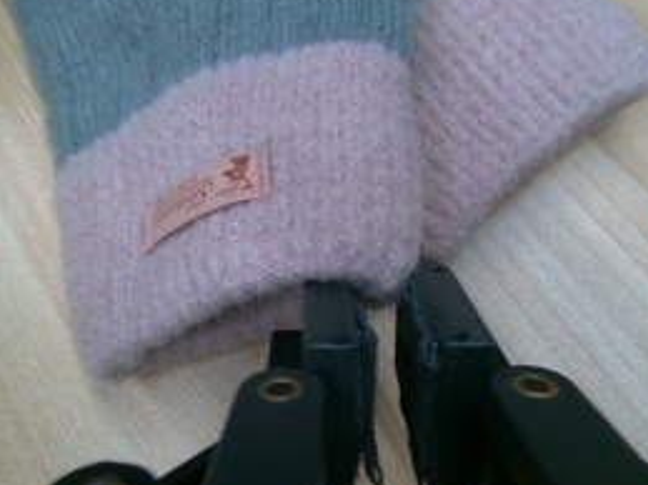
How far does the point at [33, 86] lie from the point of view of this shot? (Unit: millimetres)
142

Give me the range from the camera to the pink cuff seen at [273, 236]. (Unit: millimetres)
89

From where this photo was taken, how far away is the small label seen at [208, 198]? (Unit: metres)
0.092

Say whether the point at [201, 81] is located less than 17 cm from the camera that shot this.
Yes

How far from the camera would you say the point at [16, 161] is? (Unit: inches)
5.4

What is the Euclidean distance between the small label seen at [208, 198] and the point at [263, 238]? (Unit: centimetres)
1.2

